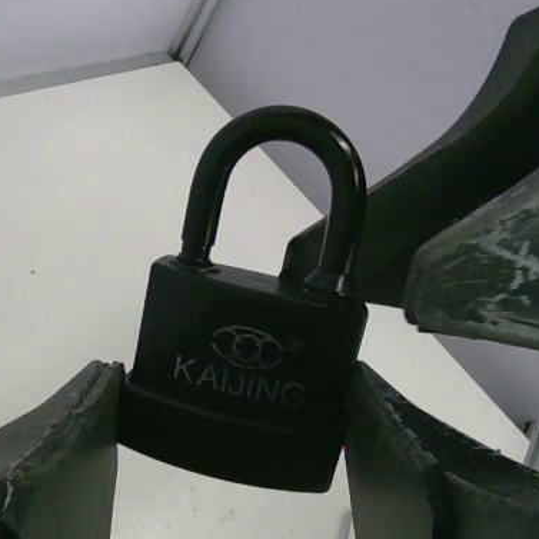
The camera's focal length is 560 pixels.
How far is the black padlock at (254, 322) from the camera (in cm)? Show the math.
Real span ≈ 8.6 cm
Edges: (218, 476), (304, 110)
Span in pixels = √((304 - 218)² + (476 - 110)²) = 376 px
Distance = focal length · real span / span in pixels = 560 · 8.6 / 376 = 12.8 cm
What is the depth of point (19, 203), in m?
0.528
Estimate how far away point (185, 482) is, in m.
0.464
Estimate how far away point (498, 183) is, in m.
0.161
